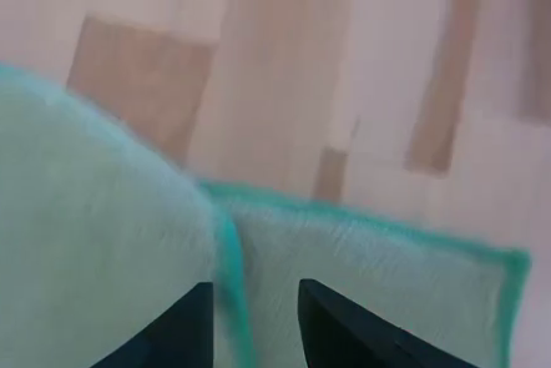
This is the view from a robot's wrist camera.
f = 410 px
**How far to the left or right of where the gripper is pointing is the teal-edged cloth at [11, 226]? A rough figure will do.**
left: 0.08 m

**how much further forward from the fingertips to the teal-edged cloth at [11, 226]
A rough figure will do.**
0.03 m

